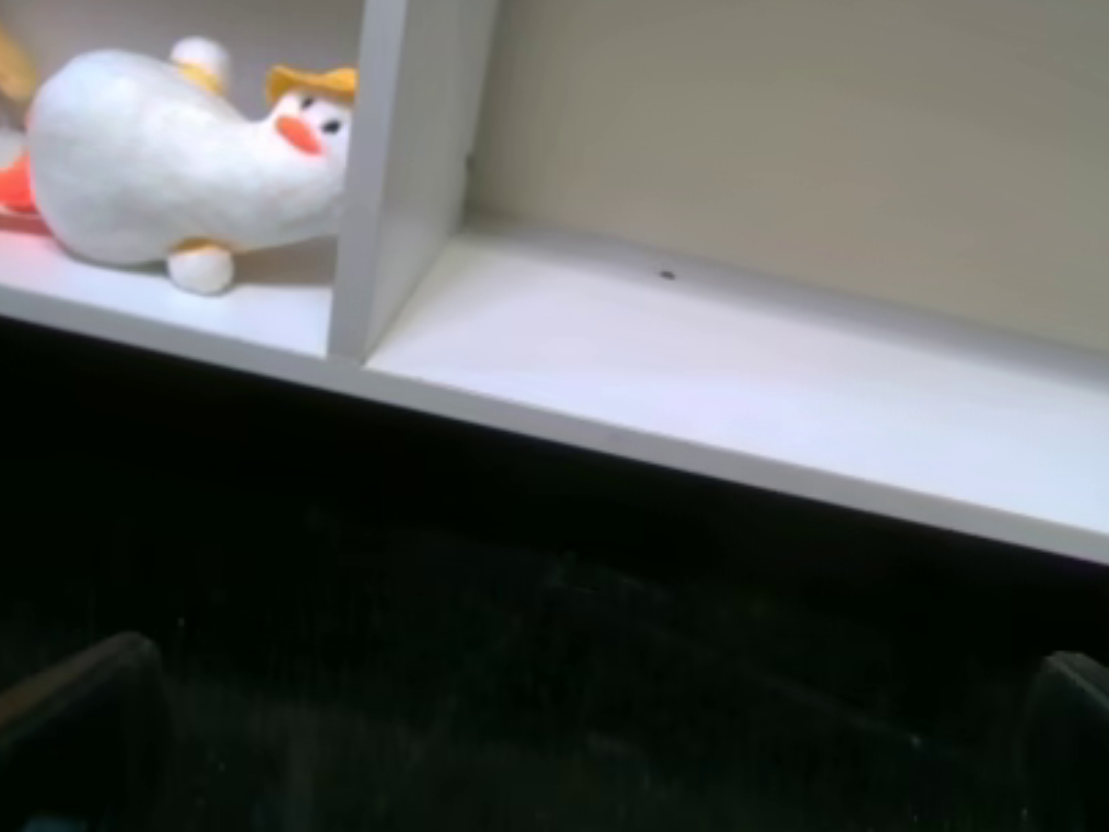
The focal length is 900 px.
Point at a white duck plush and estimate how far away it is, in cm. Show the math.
Pixel: (182, 185)
Edge pixels: (92, 259), (135, 55)
Size in pixels = √((135 − 92)² + (259 − 55)²) = 208 px
True size ≈ 7.4 cm
Distance = focal length × true size / size in pixels = 900 × 7.4 / 208 = 32.0 cm
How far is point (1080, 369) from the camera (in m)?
0.466
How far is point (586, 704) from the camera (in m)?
0.317
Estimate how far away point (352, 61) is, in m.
0.434
